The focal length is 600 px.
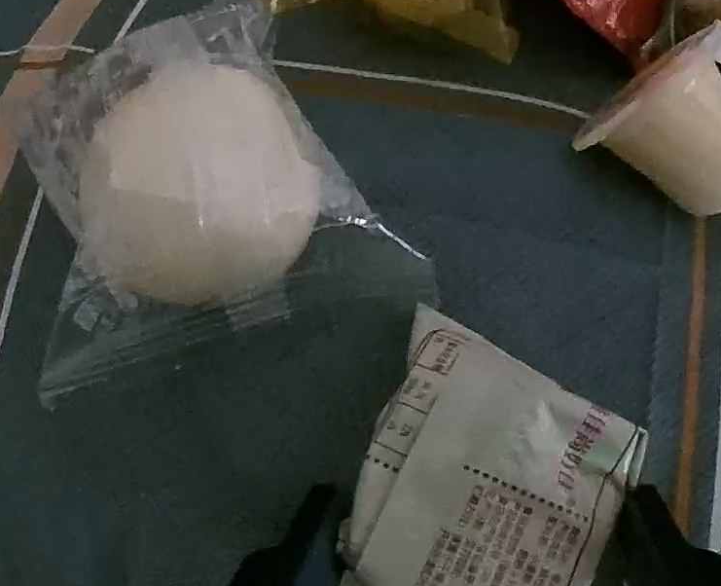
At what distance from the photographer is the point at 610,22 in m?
0.14

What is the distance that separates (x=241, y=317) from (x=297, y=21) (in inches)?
3.77

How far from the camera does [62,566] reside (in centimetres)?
13.4

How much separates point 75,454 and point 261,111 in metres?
0.10

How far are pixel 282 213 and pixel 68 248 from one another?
83 mm

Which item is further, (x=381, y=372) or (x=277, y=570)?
(x=381, y=372)

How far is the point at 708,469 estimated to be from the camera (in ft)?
0.39

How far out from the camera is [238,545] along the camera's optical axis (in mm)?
130

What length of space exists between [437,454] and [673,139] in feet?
0.28

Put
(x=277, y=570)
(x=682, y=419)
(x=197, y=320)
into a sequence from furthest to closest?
(x=197, y=320), (x=682, y=419), (x=277, y=570)

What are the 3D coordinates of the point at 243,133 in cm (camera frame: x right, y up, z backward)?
(-2.5, 3.3, -12.1)

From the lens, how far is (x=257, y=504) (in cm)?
13.2

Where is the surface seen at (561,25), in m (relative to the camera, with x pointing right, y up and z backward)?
(0.057, 0.083, -0.162)

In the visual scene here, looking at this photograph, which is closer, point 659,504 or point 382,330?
point 659,504

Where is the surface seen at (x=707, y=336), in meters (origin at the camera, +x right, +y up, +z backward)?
(0.084, -0.010, -0.128)

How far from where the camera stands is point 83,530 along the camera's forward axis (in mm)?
136

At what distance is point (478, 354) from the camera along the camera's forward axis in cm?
11.7

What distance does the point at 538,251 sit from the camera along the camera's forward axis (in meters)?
0.14

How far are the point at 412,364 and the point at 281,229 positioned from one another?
0.04 m

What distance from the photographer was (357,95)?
16.2cm

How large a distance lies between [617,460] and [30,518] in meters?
0.15

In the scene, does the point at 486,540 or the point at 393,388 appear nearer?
the point at 486,540

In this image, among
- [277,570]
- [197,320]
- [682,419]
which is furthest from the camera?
[197,320]
